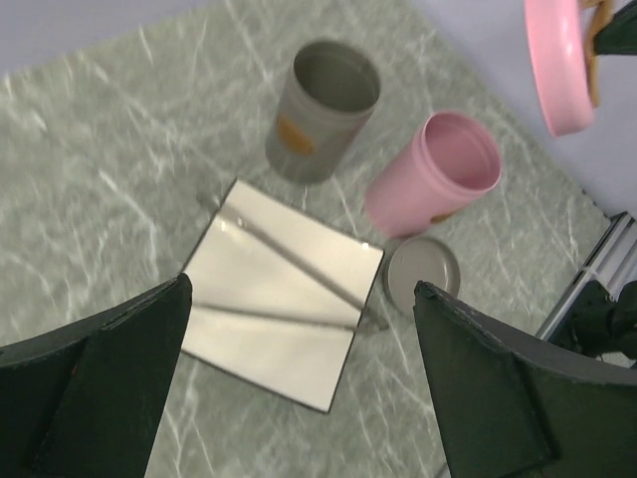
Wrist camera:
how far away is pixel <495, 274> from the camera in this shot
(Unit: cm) 58.6 cm
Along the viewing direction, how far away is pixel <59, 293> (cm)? 40.8 cm
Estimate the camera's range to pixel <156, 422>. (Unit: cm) 12.0 cm
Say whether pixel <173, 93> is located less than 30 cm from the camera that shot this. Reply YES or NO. NO
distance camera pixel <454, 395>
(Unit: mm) 106 mm
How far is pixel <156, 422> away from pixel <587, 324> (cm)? 63.1 cm
